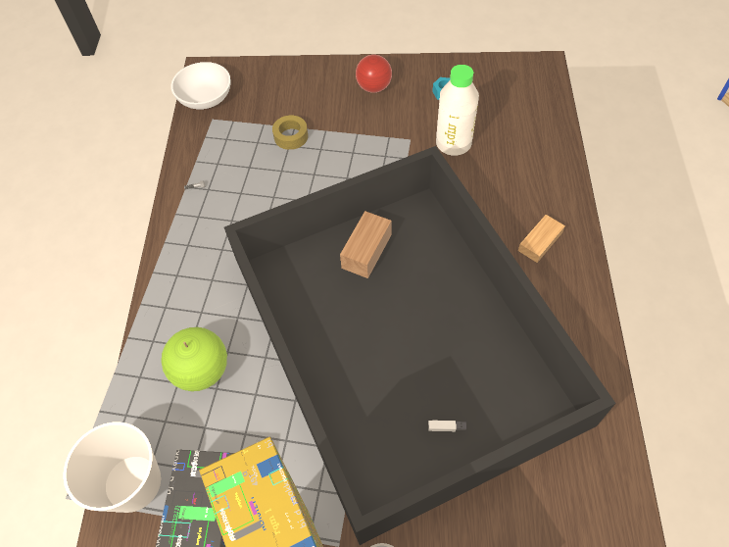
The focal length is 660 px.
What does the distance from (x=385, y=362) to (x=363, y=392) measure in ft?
0.155

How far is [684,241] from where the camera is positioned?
1.753m

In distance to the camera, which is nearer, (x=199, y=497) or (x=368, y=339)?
(x=199, y=497)

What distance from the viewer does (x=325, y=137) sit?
39.43 inches

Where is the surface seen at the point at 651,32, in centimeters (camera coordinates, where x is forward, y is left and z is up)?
(217.7, -94.2, 79.1)

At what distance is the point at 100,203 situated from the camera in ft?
6.186

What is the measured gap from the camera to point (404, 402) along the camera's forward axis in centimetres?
77.8

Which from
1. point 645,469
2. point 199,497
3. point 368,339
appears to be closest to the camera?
point 199,497

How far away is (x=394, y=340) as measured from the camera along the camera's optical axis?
2.690 feet

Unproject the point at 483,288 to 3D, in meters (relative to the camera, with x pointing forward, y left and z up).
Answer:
(0.854, -0.154, -0.020)

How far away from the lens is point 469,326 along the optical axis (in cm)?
82.6

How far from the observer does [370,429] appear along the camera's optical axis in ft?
2.501

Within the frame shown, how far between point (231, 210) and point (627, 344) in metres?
1.095

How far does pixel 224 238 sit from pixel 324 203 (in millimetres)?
155

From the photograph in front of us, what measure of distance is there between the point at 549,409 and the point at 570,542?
14.5 centimetres

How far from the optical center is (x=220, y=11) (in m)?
2.307

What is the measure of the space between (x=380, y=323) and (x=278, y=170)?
11.62 inches

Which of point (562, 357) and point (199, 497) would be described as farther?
point (562, 357)

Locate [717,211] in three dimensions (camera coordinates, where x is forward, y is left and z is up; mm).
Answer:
(1800, -961, 169)

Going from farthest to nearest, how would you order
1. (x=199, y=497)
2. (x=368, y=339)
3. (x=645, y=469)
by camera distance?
(x=368, y=339) > (x=645, y=469) > (x=199, y=497)

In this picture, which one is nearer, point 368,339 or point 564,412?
point 564,412

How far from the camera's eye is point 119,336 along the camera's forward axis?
5.458ft

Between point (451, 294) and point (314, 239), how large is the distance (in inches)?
7.92
